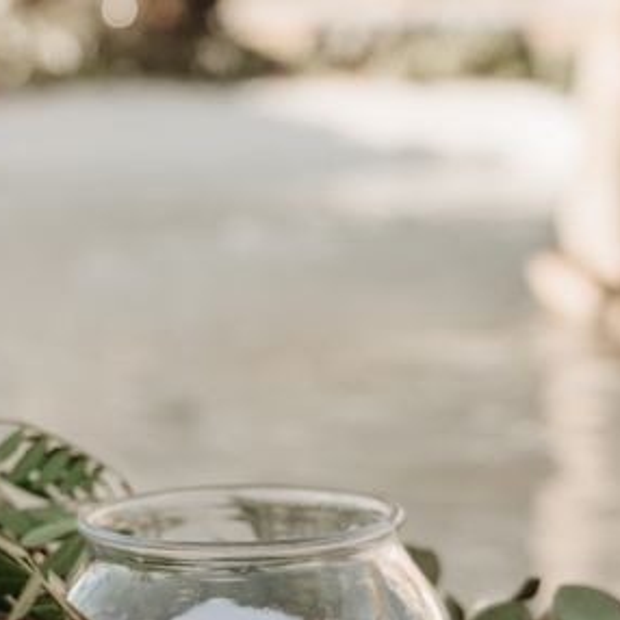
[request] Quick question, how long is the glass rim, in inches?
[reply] I'd say 3.9 in.
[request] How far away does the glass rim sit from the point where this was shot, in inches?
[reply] Approximately 29.6 in.
